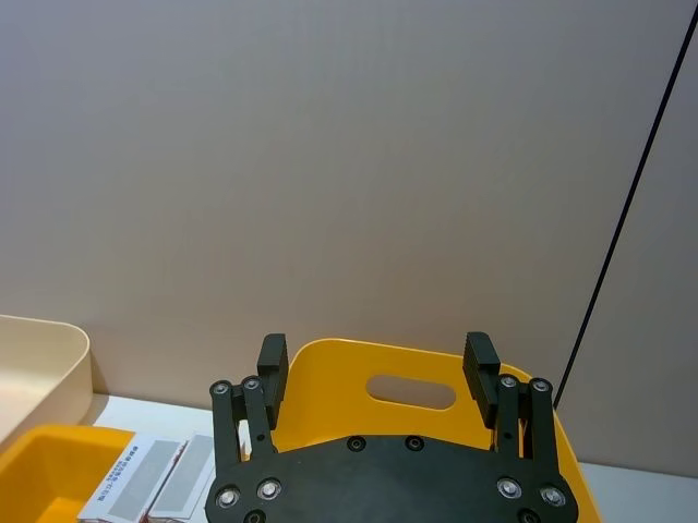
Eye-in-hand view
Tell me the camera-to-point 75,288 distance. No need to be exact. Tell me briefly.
The camera is 41 cm from point 75,288.
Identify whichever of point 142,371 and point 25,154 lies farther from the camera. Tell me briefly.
The farther one is point 142,371.
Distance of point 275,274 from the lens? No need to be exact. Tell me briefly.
The depth is 38 cm.
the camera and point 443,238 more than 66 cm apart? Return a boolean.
false
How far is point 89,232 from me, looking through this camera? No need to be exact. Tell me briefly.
Approximately 38 cm.
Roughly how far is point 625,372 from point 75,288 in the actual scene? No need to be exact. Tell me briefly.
That's roughly 51 cm.
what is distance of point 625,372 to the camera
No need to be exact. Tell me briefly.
Estimated at 38 cm.
